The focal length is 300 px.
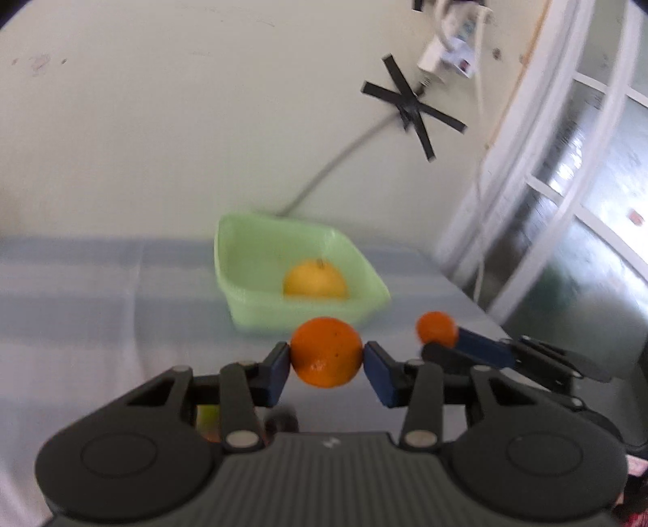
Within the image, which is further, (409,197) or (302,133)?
(409,197)

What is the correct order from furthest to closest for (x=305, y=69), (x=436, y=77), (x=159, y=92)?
(x=436, y=77) > (x=305, y=69) > (x=159, y=92)

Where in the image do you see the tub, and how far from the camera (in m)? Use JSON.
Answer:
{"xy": [259, 243], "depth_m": 0.378}

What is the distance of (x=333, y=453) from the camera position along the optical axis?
0.055 meters

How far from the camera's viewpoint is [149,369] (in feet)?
0.643

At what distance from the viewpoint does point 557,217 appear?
414 mm

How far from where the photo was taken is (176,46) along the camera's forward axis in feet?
0.709

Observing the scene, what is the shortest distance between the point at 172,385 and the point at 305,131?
35.6 centimetres

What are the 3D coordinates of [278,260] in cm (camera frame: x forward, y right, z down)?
(38.6, -7.0, -2.3)

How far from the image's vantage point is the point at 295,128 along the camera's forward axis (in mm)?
348

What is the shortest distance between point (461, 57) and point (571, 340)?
0.509 metres

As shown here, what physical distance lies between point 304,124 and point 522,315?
51.2 cm

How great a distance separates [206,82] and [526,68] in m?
0.591

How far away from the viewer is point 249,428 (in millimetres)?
63

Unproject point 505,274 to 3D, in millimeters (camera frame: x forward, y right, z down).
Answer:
(561, 362, -9)

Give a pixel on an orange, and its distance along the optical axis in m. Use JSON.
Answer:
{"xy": [326, 352], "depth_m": 0.135}

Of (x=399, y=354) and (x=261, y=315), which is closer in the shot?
(x=261, y=315)

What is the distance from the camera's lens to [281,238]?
38.9 centimetres

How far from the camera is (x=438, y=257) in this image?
0.644 meters
